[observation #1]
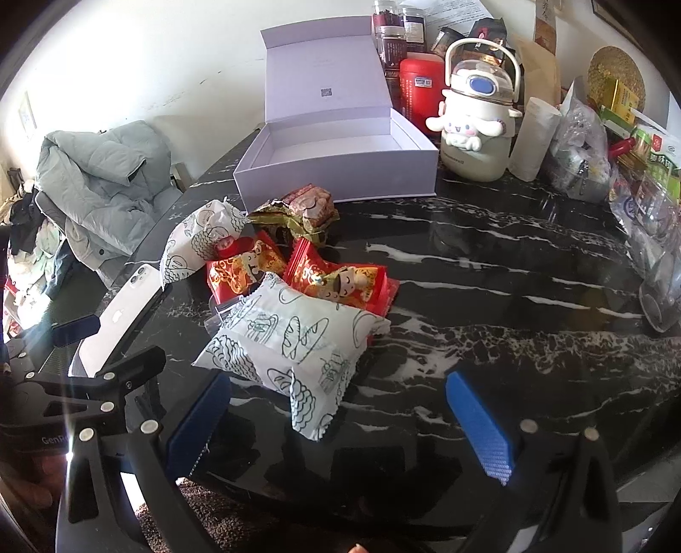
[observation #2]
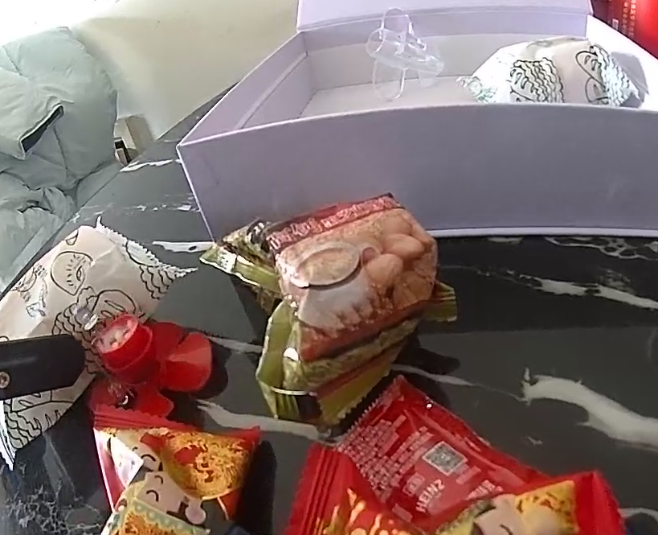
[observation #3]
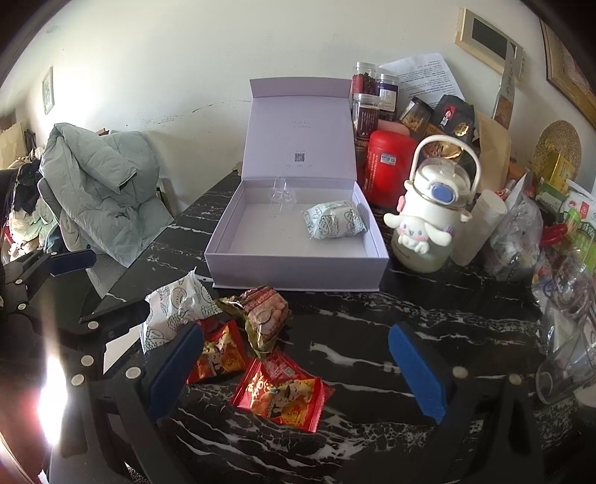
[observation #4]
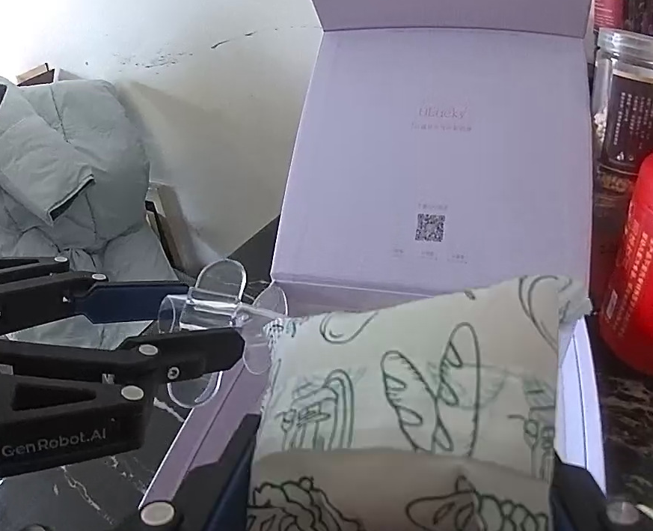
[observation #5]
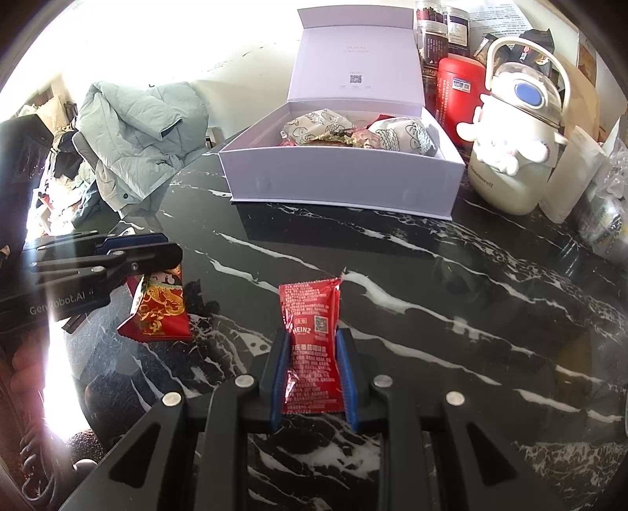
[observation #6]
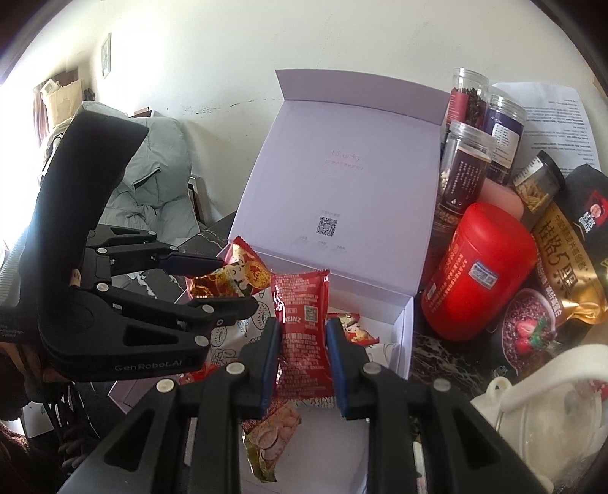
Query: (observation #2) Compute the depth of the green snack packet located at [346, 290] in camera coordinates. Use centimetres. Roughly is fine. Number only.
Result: 12
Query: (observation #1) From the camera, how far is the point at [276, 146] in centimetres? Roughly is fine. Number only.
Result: 41
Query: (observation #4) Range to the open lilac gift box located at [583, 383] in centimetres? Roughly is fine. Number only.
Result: 24
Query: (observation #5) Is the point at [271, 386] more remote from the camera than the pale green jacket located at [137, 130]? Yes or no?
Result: No
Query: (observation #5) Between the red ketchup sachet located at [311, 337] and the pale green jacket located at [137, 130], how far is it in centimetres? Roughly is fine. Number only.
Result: 89
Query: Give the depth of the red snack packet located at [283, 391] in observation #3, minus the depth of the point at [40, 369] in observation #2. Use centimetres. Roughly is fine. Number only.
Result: 3
